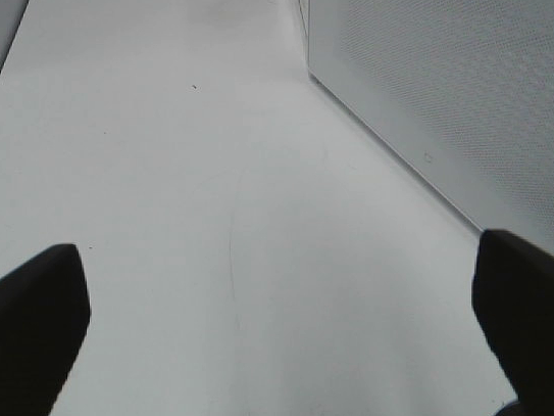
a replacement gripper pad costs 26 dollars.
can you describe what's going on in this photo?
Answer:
a gripper's two dark fingers are spread over a plain, pale surface that's mostly empty. a grey textured panel runs along the upper right, and there are a few small dark specks and a faint line on the surface.
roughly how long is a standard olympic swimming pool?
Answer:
50 metres
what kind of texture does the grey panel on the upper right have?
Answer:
fine and speckled
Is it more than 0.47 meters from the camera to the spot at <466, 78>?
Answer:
No
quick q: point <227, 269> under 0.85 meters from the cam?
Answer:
Yes
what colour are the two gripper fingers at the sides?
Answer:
black
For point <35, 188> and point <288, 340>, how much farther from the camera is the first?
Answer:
0.09 meters
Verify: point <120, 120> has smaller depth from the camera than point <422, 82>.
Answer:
No
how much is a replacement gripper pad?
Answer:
a replacement gripper pad is 26 dollars.
